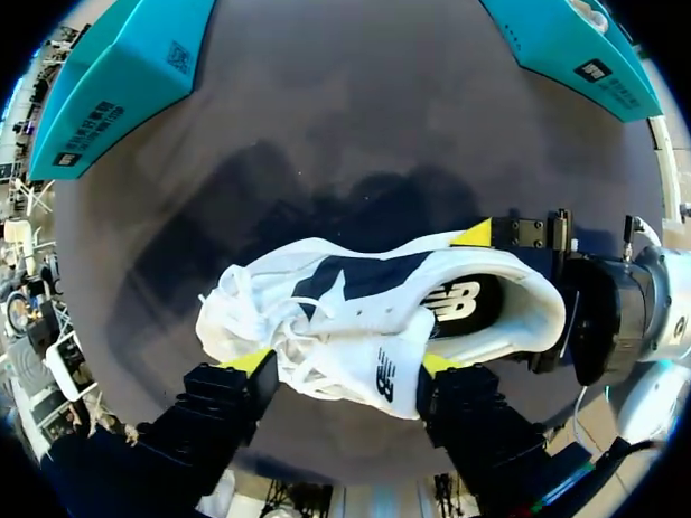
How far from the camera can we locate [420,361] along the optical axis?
0.090 m

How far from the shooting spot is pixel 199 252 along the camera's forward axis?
0.717 ft

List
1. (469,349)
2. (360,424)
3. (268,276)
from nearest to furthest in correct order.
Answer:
(469,349)
(268,276)
(360,424)

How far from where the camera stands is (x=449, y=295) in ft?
0.575

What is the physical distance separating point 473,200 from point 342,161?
128 mm

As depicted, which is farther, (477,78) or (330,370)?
(477,78)

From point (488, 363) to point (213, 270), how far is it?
33.0 cm

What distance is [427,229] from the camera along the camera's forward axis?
0.204 m

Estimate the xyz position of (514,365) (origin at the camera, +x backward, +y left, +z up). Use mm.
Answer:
(-225, -219, -137)

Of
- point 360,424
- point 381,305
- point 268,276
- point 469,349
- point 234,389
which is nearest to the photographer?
point 234,389

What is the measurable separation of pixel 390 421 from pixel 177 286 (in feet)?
1.012

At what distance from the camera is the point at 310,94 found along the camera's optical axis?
7.33 inches

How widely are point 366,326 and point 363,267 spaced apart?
0.057 m

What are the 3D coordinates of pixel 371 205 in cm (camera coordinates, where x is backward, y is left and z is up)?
(-20.3, -2.3, 4.7)

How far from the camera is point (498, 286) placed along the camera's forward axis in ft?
0.550

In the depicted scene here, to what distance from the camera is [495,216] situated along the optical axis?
0.198 meters

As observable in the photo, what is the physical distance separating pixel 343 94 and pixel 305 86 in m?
0.039

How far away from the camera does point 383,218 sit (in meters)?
0.205

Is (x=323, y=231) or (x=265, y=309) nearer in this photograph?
(x=265, y=309)

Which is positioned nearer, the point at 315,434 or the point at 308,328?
the point at 308,328

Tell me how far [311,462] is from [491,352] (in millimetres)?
332

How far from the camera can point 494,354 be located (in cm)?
13.0

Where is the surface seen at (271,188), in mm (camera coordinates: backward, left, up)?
(-204, 68, 65)
